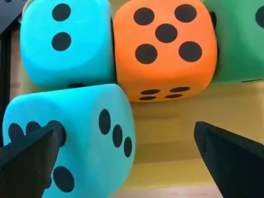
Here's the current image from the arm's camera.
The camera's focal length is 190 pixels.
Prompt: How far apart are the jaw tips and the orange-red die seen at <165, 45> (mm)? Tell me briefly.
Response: From the fingertips, the distance to the orange-red die seen at <165, 45> comes to 72 mm.

